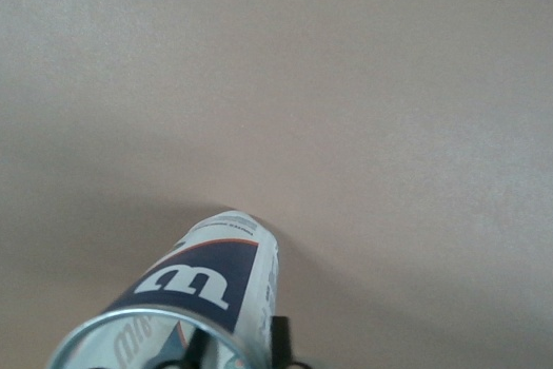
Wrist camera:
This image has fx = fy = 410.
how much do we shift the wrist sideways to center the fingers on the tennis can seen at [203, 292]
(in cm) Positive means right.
-1.3
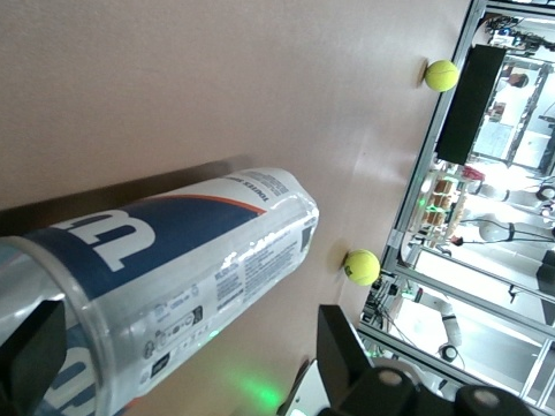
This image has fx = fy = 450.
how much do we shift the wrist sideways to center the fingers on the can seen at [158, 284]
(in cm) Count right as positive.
-1.2
